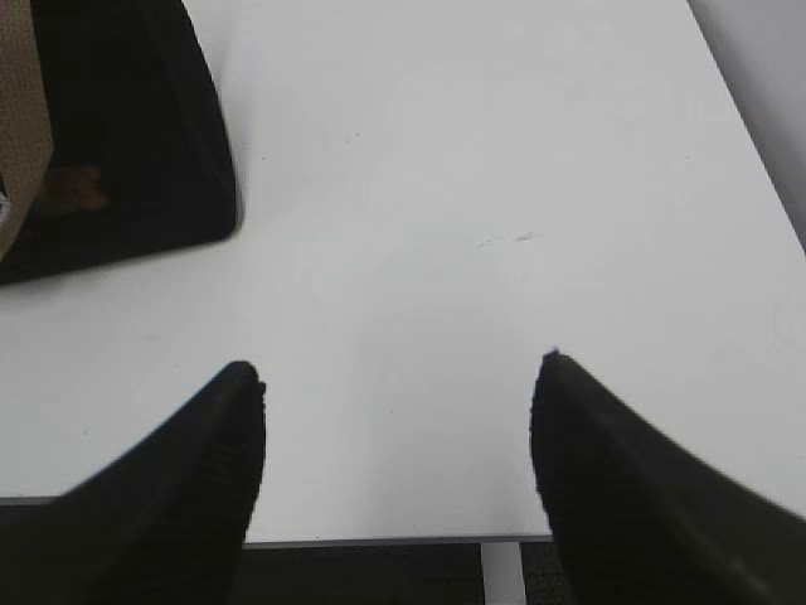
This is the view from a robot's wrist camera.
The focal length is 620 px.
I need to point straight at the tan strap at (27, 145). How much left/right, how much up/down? Left: 181 millimetres, up: 5 millimetres.
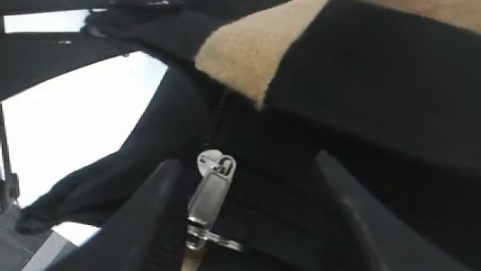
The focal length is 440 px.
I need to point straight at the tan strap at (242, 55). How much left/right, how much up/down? Left: 1 millimetre, up: 29 millimetres.
